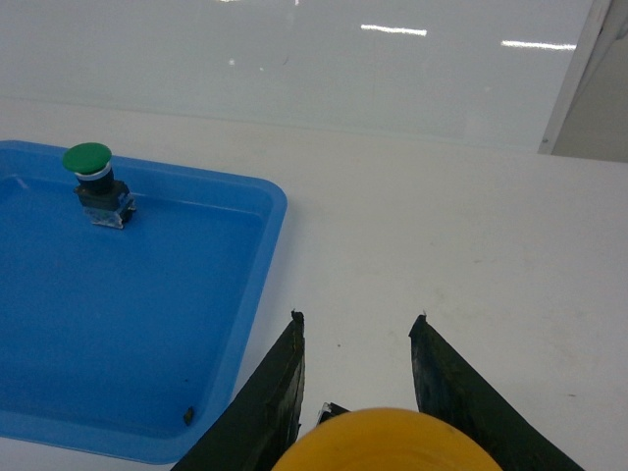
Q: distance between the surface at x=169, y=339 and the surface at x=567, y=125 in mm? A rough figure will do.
approx. 550mm
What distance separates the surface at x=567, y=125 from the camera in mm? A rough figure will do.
approx. 523mm
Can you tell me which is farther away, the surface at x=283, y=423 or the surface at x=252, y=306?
the surface at x=252, y=306
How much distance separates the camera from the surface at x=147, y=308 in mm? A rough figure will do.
approx. 319mm
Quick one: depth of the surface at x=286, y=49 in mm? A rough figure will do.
approx. 481mm
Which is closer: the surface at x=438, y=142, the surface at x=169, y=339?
the surface at x=169, y=339
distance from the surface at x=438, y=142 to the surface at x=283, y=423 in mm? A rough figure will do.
approx. 511mm
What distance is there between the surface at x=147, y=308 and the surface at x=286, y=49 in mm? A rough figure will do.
approx. 348mm
